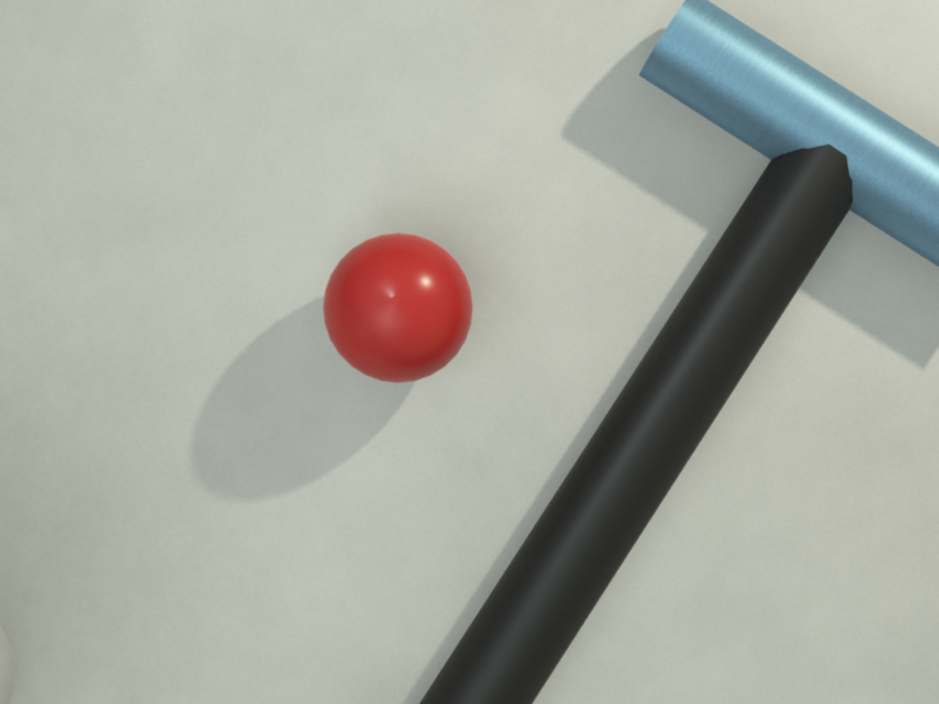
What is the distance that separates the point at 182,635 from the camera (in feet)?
1.44

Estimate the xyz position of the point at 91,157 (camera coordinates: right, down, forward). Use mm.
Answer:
(-105, -54, 449)

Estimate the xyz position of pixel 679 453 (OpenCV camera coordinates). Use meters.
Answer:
(0.055, 0.026, 0.420)

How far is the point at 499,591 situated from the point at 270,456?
7.4 cm

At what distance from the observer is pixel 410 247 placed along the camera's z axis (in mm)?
413

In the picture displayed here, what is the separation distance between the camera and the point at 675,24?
42.4 centimetres

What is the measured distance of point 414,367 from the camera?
41.4cm

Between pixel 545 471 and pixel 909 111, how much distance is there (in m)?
0.14

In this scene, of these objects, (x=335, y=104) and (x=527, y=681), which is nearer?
(x=527, y=681)

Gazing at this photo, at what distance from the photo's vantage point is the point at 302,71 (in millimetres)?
450

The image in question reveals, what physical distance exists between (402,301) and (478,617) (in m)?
0.09

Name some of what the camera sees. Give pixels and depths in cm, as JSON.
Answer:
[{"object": "ball", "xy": [398, 307], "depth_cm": 40.6}]

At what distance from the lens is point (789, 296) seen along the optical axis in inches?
16.78

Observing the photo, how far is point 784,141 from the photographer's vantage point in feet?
1.40

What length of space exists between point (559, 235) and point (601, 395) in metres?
0.05

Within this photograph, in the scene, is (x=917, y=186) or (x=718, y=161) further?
(x=718, y=161)

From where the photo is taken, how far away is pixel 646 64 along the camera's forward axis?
430 mm

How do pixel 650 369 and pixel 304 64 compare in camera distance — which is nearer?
pixel 650 369
